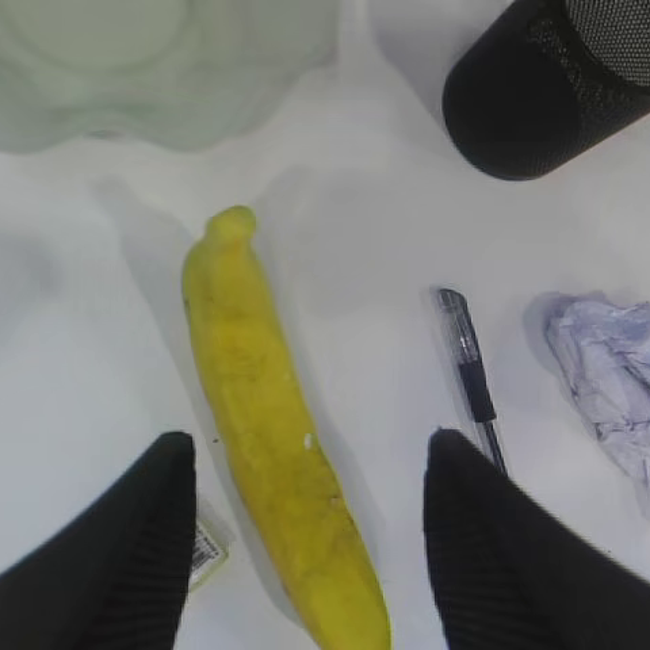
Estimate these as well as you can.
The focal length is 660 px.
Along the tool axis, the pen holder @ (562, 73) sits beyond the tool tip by 7.3 in.
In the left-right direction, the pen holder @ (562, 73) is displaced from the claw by 4.0 in to the right.
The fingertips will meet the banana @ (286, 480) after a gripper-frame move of 0.3 in to the left, 3.5 in down and 4.9 in forward.
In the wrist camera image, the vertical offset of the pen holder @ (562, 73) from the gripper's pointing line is 2.4 in up.
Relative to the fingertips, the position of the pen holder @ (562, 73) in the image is higher.
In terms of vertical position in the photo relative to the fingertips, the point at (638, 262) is further up.
